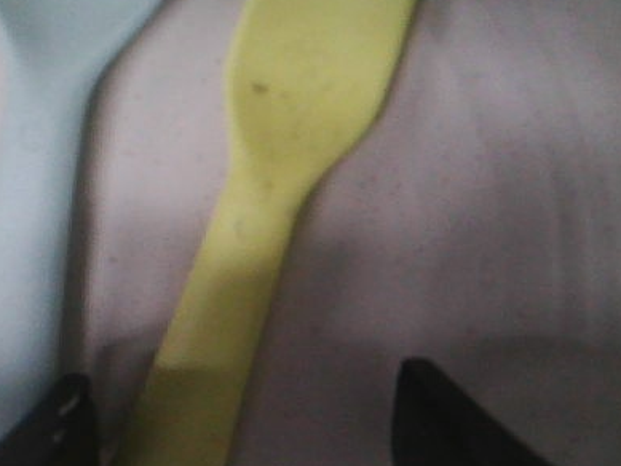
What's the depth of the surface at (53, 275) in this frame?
5 in
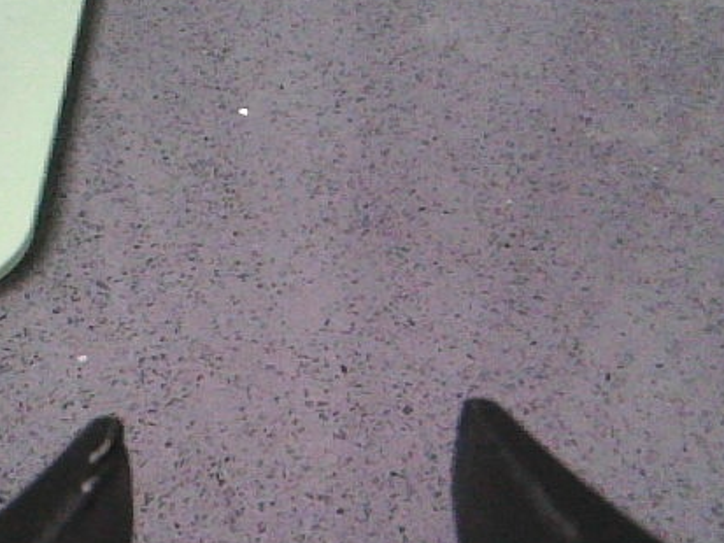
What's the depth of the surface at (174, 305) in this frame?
13 in
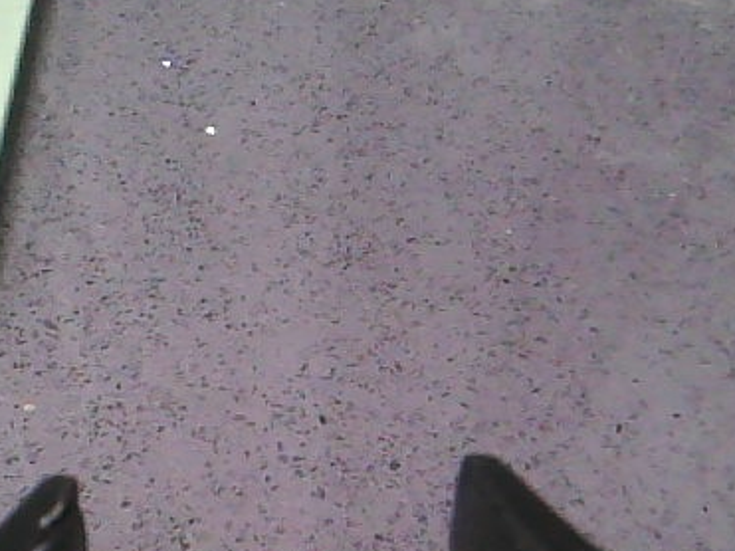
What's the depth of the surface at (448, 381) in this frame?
13 in
